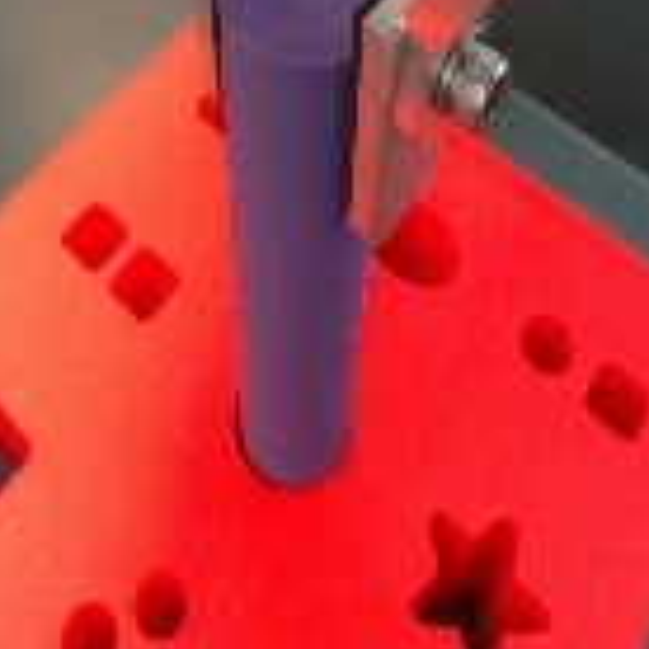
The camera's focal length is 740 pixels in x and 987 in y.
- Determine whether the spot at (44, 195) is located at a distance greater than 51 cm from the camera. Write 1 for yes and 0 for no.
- 0
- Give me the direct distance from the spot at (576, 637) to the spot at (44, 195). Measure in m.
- 0.201 m.
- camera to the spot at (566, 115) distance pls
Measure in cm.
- 35.6 cm.
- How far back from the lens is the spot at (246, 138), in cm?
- 13.1 cm.
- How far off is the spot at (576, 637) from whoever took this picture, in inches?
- 8.1 in.
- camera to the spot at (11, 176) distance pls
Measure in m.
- 0.317 m.
